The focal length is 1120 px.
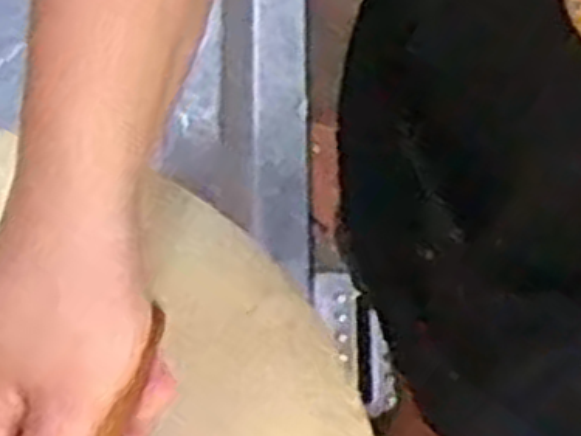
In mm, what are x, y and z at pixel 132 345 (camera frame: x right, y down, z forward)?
(-53, 43, 374)

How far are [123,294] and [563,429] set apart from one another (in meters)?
0.24

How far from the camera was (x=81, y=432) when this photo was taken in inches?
14.33

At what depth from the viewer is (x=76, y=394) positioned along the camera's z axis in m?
0.36

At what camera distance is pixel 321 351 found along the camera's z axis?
1.586 feet

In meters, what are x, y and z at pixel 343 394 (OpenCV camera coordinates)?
(0.022, 0.075, 0.480)

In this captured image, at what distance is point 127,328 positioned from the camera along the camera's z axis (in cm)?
37.4

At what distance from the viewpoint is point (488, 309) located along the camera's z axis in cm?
52.9

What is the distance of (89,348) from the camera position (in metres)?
0.37

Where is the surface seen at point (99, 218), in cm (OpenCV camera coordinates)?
(-6.5, 0.0, 37.5)

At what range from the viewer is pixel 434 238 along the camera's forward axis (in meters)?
0.53

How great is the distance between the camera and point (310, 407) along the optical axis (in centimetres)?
47.8

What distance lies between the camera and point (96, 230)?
0.38 meters
